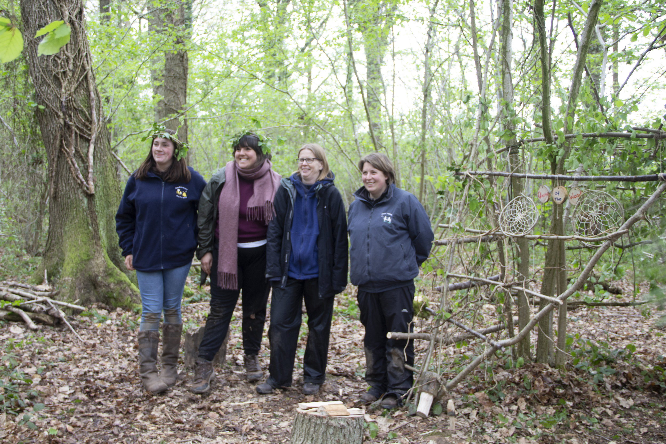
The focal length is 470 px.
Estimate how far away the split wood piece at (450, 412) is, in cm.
336.3
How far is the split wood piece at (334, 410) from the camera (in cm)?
273.0
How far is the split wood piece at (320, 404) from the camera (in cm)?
280.9
